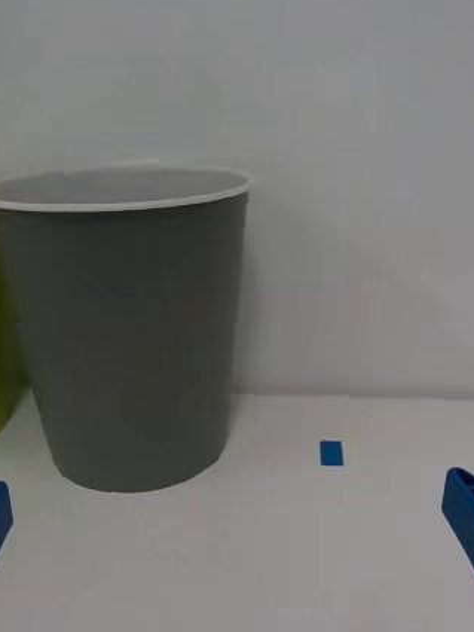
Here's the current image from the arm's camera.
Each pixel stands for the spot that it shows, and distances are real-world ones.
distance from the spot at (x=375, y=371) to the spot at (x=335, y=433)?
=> 9.8 cm
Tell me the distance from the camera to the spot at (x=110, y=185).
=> 53.6 cm
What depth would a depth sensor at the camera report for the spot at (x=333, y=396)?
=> 60.9 cm
